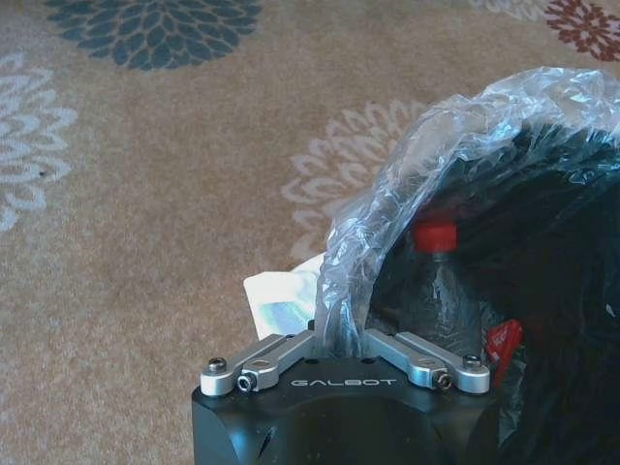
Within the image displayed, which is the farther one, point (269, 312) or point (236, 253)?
point (236, 253)

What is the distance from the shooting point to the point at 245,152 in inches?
22.95

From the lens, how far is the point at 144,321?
1.495 feet

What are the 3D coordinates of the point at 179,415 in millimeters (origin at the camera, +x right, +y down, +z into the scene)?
(-145, 196, 418)

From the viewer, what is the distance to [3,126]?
54.5 centimetres

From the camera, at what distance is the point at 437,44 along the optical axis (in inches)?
29.95

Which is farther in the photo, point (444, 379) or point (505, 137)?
point (505, 137)

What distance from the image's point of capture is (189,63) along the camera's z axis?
2.130ft

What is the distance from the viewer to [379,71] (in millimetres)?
703

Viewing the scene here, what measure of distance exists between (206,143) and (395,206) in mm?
474

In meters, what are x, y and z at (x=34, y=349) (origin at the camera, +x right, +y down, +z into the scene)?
(-0.313, 0.126, 0.426)

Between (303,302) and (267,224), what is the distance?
134 millimetres

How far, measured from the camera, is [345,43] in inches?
28.55

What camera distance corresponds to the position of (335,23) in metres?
0.746

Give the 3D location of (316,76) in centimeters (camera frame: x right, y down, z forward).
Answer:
(0.8, -28.7, 67.6)

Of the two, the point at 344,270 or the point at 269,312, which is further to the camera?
the point at 269,312

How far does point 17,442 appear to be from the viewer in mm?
387

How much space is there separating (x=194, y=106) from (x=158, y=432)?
46.7 centimetres

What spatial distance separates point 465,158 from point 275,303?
34.4 cm

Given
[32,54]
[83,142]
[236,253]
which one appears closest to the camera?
[236,253]

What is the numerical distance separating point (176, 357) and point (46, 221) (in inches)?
9.94

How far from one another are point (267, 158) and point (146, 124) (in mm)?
193

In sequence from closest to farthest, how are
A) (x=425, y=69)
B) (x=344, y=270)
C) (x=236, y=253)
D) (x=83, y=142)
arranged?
(x=344, y=270) < (x=236, y=253) < (x=83, y=142) < (x=425, y=69)
